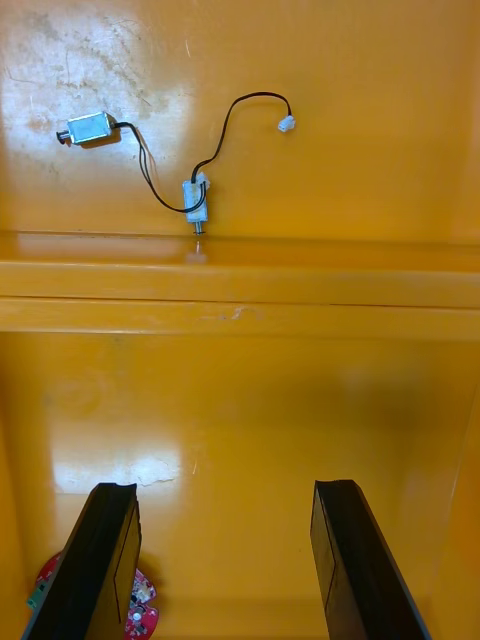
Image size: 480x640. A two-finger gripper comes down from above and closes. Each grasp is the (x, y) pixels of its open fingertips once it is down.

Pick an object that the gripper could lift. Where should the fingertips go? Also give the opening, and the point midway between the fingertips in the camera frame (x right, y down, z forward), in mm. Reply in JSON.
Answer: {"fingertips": [[87, 94], [100, 164]], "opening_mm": 34, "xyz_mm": [-70, -92, 200]}

